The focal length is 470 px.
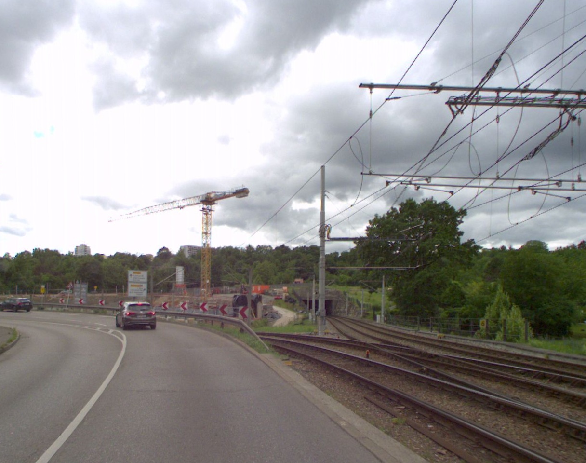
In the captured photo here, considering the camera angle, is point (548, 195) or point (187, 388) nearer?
point (187, 388)

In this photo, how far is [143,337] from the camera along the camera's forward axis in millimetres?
19897

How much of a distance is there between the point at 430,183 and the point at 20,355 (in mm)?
12898

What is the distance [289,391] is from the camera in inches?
325

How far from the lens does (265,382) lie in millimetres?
9115

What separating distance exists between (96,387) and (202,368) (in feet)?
10.2

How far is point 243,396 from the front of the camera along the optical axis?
7696 mm

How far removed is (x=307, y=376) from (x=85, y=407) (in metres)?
5.73

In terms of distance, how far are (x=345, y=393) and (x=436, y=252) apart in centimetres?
7807

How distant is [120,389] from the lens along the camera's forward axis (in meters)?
8.00

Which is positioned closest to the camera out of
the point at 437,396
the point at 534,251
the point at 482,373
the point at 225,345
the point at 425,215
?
the point at 437,396

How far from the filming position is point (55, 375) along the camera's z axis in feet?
30.7

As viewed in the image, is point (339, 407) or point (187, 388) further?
point (187, 388)

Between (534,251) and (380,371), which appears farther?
(534,251)

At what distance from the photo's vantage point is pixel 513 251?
78.6m

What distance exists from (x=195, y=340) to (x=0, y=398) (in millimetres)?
11579

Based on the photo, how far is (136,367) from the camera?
1075 cm

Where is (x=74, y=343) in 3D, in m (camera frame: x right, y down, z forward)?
(-8.72, 4.34, 17.04)

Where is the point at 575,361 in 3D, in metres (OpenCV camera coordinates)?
(8.97, 4.28, 16.70)

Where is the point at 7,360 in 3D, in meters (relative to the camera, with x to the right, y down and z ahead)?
(-8.24, 3.62, 11.97)

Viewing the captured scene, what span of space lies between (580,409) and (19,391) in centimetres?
971

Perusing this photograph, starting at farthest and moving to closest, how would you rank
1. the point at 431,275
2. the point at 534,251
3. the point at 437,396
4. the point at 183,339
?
the point at 534,251 → the point at 431,275 → the point at 183,339 → the point at 437,396

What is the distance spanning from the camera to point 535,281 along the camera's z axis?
7715 centimetres
